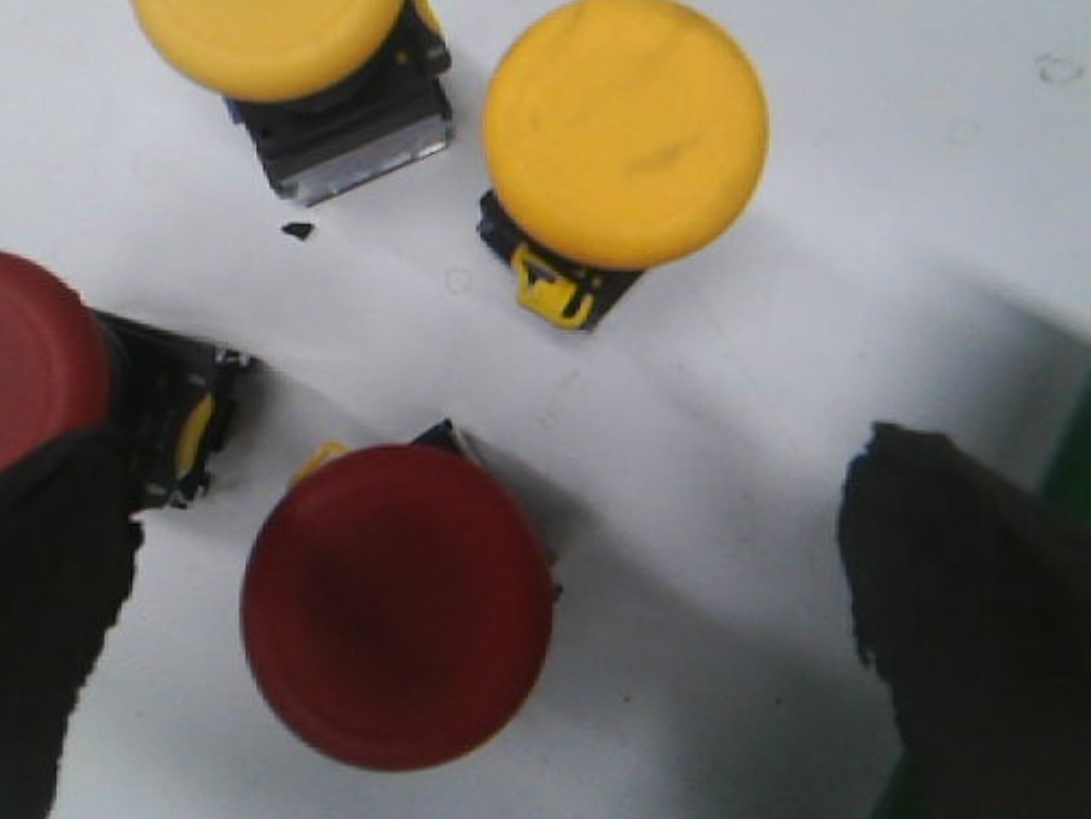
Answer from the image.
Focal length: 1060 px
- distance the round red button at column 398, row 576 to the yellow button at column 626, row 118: 6 centimetres
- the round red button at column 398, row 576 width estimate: 4 centimetres
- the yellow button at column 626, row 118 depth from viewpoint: 14 centimetres
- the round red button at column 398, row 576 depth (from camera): 13 centimetres
